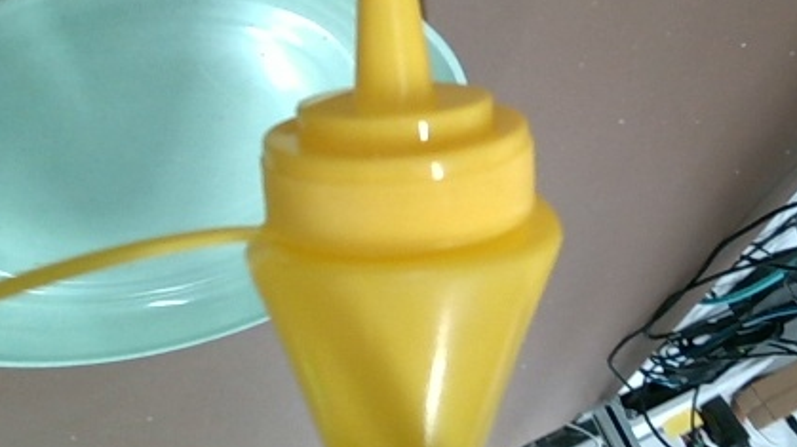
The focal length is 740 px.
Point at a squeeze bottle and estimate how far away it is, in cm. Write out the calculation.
Location: (402, 253)
Endpoints: (270, 315), (550, 211)
Size in pixels = √((550 - 270)² + (315 - 211)²) = 299 px
Real size ≈ 4.5 cm
Depth = focal length · real size / size in pixels = 740 · 4.5 / 299 = 11.1 cm
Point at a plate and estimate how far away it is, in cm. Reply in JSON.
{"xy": [86, 105], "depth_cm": 21.4}
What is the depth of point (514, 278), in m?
0.108
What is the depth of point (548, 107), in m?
0.344
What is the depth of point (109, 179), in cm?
24.5
